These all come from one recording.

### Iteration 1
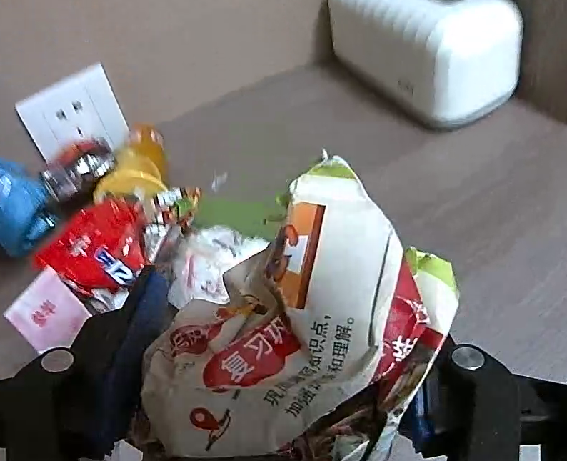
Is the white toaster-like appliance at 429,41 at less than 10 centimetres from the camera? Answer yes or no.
No.
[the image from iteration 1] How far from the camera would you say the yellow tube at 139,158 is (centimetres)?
30.8 centimetres.
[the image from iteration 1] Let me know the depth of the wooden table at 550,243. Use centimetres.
25.6 centimetres.

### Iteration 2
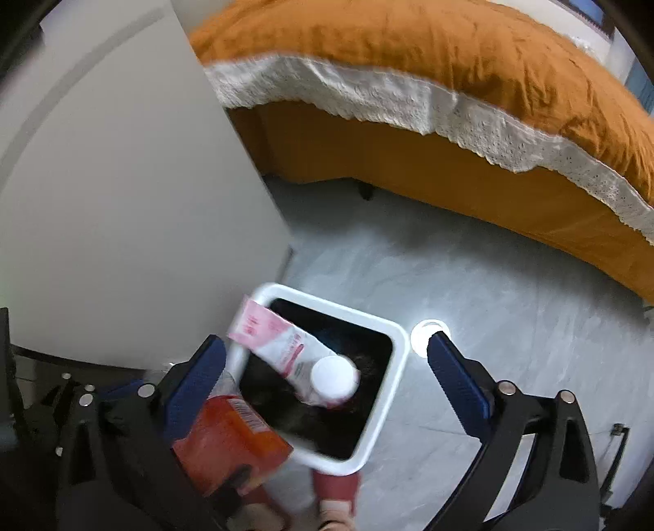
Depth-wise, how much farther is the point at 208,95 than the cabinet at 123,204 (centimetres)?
4.7 centimetres.
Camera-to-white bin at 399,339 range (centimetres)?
28.7 centimetres.
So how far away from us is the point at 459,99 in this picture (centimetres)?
25.3 centimetres.
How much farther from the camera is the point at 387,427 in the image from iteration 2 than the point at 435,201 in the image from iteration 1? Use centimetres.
19.0 centimetres.
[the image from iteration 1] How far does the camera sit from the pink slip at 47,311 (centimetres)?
23.3 centimetres.
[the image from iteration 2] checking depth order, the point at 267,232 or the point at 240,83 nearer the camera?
The point at 240,83.
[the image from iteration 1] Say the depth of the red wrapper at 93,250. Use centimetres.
23.5 centimetres.
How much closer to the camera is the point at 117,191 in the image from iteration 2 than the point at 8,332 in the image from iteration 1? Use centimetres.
11.5 centimetres.
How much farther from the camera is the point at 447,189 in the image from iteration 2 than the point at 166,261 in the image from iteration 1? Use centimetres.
21.6 centimetres.
